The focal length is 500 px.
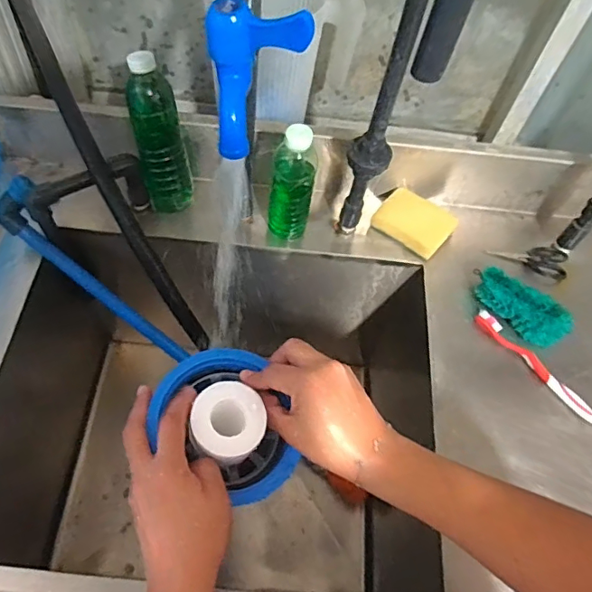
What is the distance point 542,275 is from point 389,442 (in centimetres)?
45.9

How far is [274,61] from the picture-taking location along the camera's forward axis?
0.62 metres

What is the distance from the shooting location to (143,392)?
415 millimetres

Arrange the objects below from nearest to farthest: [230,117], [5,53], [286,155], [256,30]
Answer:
[256,30] < [230,117] < [286,155] < [5,53]

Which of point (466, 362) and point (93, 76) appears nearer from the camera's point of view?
point (466, 362)

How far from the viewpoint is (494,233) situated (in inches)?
31.04

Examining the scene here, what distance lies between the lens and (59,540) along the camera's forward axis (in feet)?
2.53

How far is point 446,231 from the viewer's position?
2.432ft

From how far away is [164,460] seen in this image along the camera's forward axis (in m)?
0.36

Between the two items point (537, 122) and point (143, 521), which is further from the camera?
point (537, 122)

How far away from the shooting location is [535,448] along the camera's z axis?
0.59 metres

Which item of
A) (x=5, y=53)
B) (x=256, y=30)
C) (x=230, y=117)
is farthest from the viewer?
(x=5, y=53)

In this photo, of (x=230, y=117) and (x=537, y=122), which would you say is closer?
(x=230, y=117)

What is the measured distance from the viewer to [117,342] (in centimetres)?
99.0

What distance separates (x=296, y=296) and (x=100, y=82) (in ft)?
1.52

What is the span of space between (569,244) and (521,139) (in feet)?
0.58

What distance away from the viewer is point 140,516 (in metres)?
0.35

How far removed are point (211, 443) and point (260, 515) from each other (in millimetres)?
535

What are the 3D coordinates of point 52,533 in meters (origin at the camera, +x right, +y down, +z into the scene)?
(-0.390, 0.381, 0.764)

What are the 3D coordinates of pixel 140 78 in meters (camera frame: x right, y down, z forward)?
(-0.186, -0.257, 0.598)

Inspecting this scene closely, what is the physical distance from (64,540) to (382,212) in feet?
2.35

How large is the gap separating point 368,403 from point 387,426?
2.6cm

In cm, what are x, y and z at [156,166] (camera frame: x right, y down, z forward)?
(-18.7, -17.1, 66.9)
